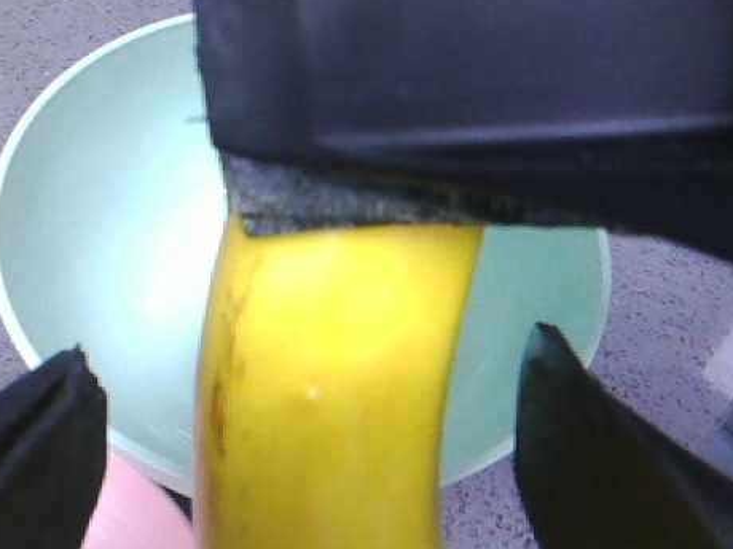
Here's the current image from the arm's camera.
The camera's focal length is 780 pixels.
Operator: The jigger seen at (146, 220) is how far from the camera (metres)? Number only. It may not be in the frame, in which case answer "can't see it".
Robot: can't see it
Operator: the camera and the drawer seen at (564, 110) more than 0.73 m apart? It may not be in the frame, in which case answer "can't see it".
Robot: can't see it
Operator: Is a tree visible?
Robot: no
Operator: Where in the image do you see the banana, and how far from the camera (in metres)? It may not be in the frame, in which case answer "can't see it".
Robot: (333, 414), 0.098 m
